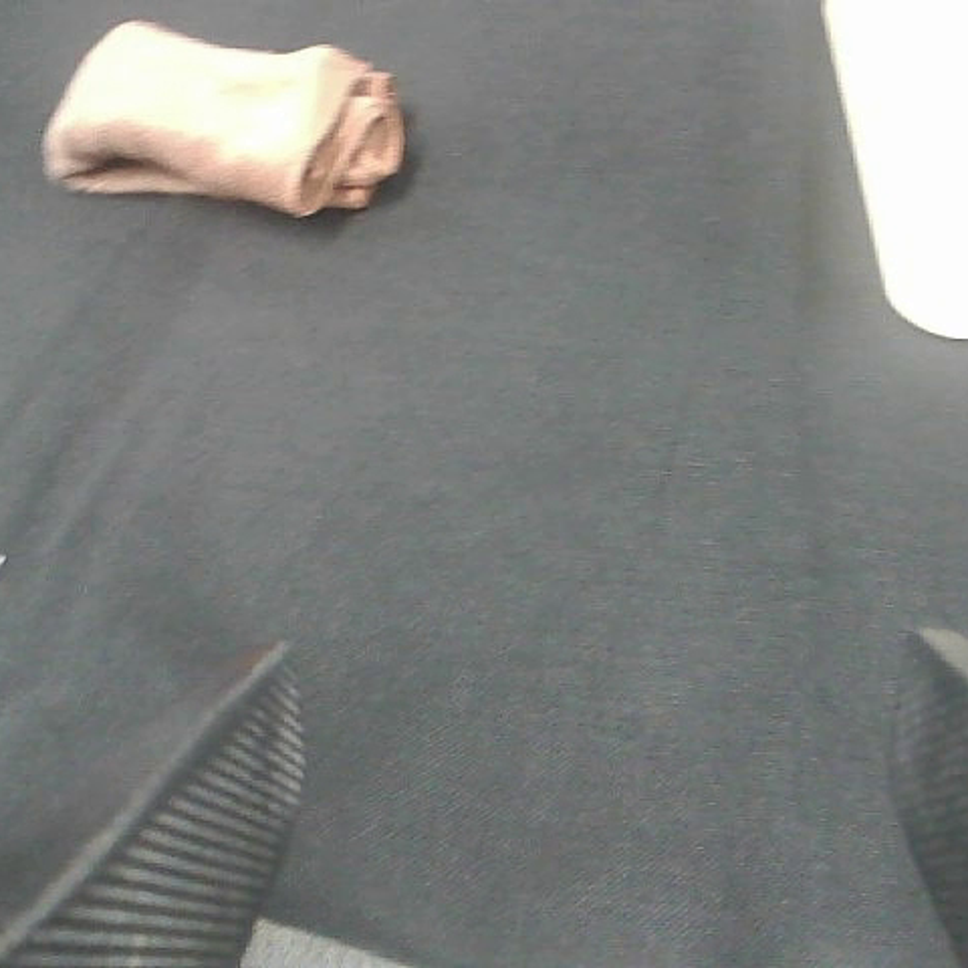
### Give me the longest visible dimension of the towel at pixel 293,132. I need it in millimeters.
Approximately 170 mm.

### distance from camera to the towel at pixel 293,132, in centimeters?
Approximately 48.2 cm.

